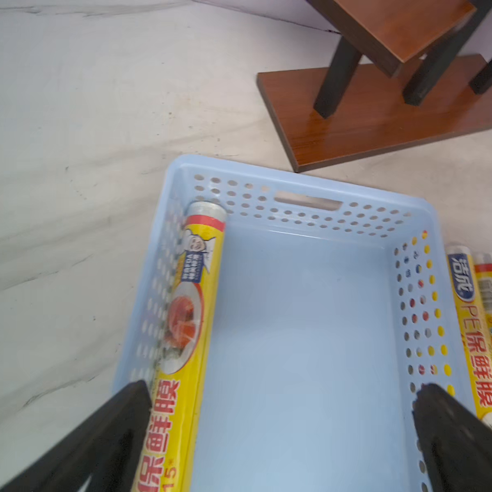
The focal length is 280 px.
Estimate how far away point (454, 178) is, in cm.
42.4
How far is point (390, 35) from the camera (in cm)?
22.8
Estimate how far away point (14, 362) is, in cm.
22.2
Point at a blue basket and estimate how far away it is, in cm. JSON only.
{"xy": [323, 356], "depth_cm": 27.9}
